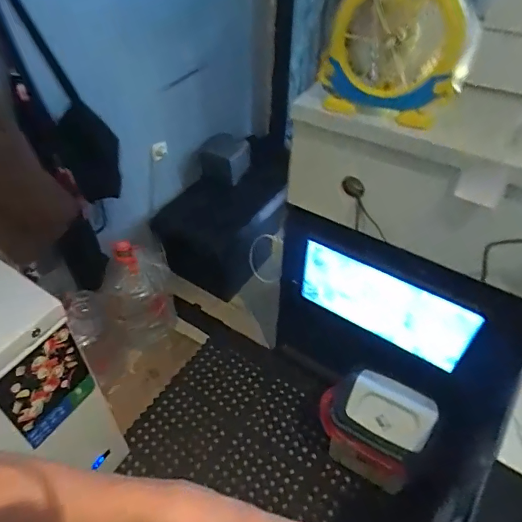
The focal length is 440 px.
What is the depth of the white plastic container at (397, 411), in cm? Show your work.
Edges: (350, 391), (431, 432)
Physical size ≈ 25.2 cm
Apparent size = √((431 − 350)² + (432 − 391)²) = 91 px
Depth = focal length × physical size / apparent size = 440 × 25.2 / 91 = 121.8 cm
